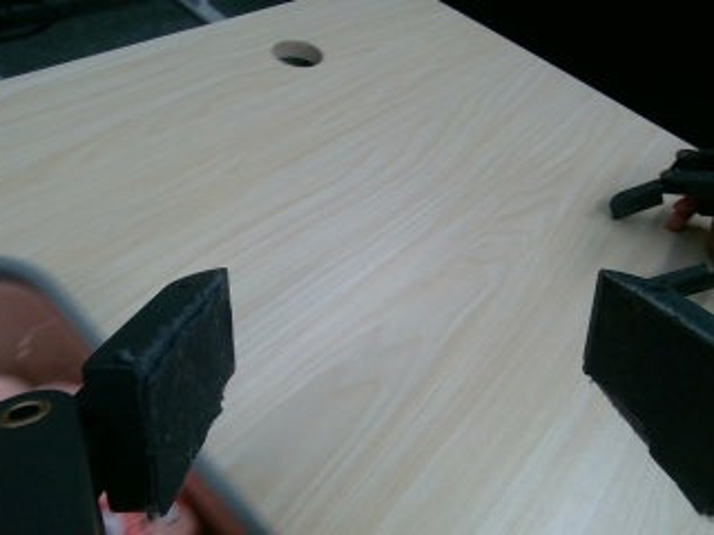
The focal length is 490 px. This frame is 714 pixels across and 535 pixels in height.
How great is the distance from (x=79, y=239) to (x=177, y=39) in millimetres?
245

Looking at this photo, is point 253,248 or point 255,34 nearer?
point 253,248

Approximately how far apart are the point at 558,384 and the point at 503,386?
38mm

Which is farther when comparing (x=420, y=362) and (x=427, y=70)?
(x=427, y=70)

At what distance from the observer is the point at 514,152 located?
43.7 cm

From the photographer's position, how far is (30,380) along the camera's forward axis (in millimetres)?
222

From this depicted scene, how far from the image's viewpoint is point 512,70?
0.529 meters

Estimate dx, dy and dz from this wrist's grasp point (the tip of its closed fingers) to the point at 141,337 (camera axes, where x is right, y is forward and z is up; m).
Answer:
(-0.043, -0.043, -0.003)

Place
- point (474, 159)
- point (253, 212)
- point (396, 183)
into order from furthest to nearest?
point (474, 159), point (396, 183), point (253, 212)

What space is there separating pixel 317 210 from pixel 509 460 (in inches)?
7.99

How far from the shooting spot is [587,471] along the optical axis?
264 millimetres

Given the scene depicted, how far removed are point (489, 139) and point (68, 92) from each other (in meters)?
0.351

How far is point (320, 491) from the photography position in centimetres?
23.5

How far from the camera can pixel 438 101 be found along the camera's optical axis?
0.464 metres

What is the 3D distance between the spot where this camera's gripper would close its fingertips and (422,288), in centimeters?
21.0

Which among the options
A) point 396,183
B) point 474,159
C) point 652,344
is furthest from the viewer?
point 474,159

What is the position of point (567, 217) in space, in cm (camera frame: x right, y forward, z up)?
(17.4, 39.4, 4.1)

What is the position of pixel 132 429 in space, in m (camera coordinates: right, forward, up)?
(-0.030, 0.065, -0.022)

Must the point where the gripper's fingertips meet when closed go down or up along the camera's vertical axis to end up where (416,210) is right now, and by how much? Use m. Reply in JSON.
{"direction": "up", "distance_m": 0.051}

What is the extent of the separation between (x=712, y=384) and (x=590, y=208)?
0.377 meters

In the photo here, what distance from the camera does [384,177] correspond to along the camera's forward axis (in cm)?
38.3

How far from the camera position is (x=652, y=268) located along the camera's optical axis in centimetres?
37.5

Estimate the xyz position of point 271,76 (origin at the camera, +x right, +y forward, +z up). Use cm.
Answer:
(-7.7, 43.8, 17.2)

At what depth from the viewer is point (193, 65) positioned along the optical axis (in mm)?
427

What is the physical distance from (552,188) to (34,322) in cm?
38.1

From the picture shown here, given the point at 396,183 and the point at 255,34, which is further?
the point at 255,34

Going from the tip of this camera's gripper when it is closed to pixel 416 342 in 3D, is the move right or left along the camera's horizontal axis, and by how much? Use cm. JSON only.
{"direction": "right", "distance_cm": 2.4}
